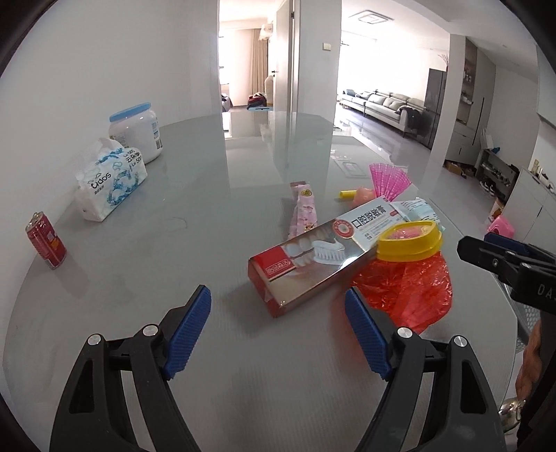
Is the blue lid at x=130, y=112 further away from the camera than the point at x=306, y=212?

Yes.

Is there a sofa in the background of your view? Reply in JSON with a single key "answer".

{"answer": "yes"}

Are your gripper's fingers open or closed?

Open

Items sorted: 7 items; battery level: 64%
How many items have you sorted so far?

I have sorted 7 items so far.

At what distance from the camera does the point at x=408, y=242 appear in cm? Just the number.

16.6

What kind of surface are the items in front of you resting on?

A smooth grey tabletop

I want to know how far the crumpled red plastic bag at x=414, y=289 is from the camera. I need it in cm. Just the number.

14.3

